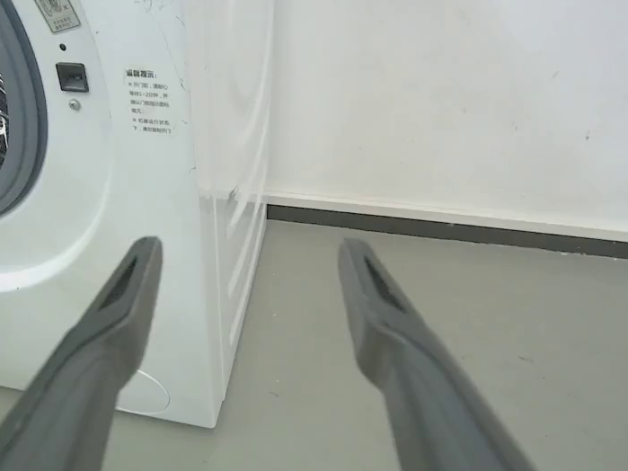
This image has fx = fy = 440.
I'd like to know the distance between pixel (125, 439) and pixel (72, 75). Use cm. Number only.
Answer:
48
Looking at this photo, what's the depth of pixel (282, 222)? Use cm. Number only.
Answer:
98
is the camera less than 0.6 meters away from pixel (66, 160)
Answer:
Yes.
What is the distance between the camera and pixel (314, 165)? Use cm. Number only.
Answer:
90
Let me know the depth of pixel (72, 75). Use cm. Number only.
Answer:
31
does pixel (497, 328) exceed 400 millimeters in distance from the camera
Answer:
Yes.
